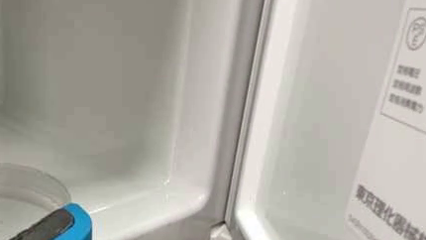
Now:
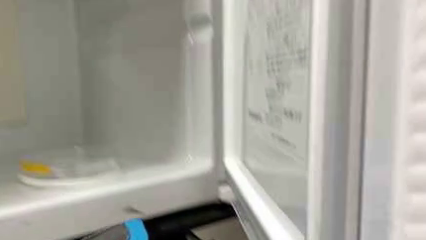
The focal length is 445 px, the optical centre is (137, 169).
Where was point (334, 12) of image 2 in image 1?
out of view
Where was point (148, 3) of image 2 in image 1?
out of view
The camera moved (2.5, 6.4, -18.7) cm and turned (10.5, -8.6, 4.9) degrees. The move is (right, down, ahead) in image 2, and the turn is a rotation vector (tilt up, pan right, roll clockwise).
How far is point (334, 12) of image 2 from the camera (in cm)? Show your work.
Match in image 1: out of view, so can't triangulate
Estimated depth ≈ 14.5 cm
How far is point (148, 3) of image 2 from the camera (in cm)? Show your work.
Match in image 1: out of view, so can't triangulate
Estimated depth ≈ 51.9 cm
